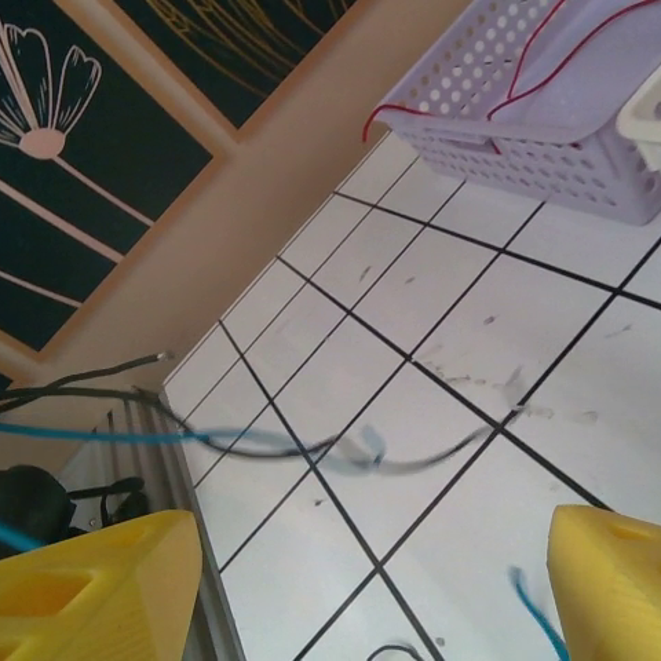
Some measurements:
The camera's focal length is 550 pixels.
Quick question: does the lilac basket at (x=552, y=148) need to move left to line up with the motionless gripper?
yep
Does a forward move of 100 mm leave the gripper's fingertips short of the lilac basket at (x=552, y=148)?
yep
